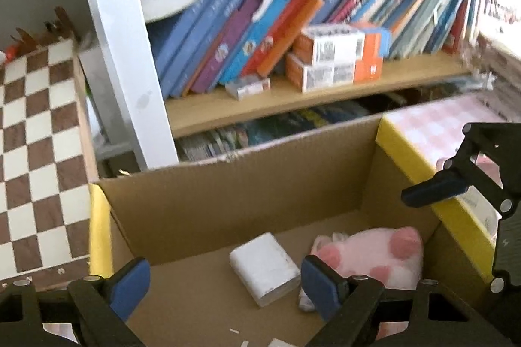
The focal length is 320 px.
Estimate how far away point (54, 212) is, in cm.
25.9
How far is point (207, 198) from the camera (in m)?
0.25
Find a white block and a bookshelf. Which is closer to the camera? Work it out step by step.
White block: pixel (264, 268), depth ≈ 25.4 cm
Bookshelf: pixel (311, 90), depth ≈ 41.8 cm
Comparison: 25.4 < 41.8
Closer to the camera: white block
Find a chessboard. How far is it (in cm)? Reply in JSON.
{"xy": [28, 163], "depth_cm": 27.1}
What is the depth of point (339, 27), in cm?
39.6
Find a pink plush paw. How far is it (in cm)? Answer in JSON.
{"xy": [380, 257], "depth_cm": 19.9}
